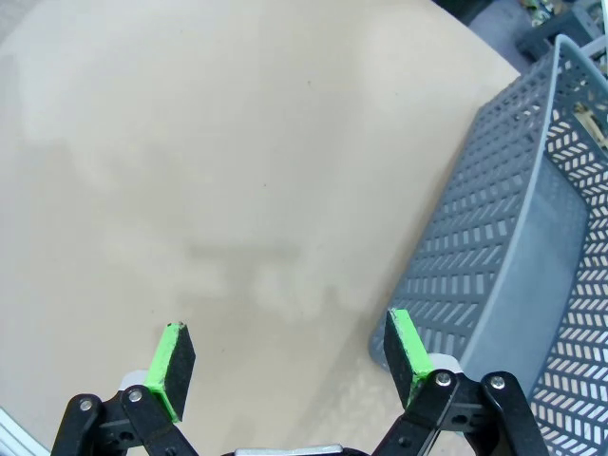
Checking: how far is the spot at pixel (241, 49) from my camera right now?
Approximately 10.4 inches.
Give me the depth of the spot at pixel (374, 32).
Approximately 11.5 inches.
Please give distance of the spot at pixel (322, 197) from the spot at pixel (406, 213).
Approximately 2.8 inches.
